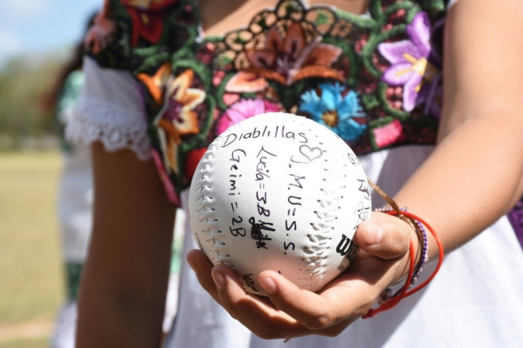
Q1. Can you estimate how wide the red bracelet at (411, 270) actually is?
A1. 6.1 centimeters

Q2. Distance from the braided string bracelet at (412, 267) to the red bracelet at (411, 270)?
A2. 0.3 centimeters

